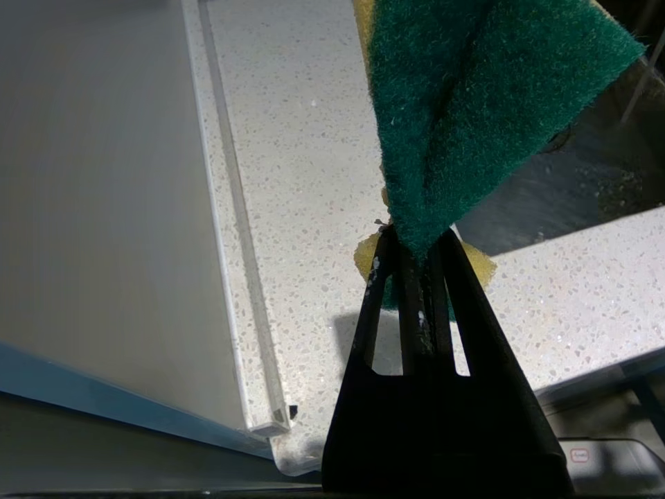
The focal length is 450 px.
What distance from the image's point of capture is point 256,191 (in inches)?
14.66

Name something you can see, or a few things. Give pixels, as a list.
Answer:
- green-and-yellow scrub sponge (472, 104)

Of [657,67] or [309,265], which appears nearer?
[309,265]

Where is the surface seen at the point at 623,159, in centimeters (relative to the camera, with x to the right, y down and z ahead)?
(41.1, -12.8, 60.1)

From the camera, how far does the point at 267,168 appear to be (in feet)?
1.247

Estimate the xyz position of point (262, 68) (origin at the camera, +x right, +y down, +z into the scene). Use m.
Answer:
(-0.063, -0.164, 0.418)

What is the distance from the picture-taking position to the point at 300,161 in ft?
1.246

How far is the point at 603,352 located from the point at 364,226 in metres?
0.190

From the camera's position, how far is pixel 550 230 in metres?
0.560

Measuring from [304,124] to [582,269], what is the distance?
0.252m

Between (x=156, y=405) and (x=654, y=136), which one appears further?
(x=654, y=136)

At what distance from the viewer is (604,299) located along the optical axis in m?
0.298

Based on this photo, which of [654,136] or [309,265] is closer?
[309,265]

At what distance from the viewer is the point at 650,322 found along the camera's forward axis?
11.31 inches

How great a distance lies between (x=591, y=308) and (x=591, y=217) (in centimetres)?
32.5

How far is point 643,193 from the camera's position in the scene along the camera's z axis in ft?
1.876

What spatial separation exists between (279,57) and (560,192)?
40.5 centimetres

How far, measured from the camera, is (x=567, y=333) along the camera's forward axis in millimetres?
291
